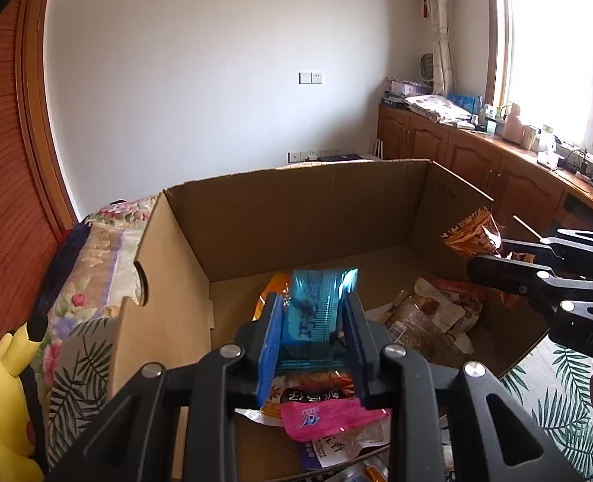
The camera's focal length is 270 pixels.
range point (x=457, y=121) to the box at (x=299, y=209) = 1.51 m.
the box at (x=299, y=209) range from camera = 0.28 m.
point (x=274, y=310) depth (from camera) = 0.11 m.
point (x=253, y=343) camera depth = 0.08 m.
